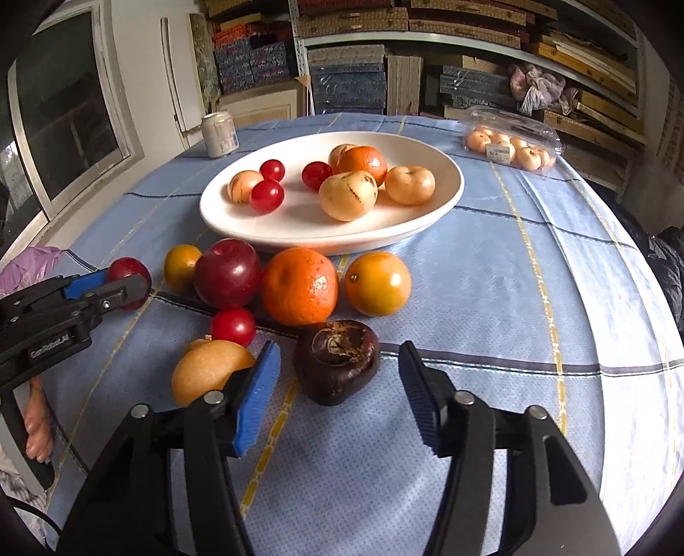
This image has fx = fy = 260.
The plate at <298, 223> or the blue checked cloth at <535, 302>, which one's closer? The blue checked cloth
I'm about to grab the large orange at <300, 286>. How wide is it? 4.2 cm
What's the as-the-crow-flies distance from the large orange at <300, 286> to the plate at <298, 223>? 10.2 cm
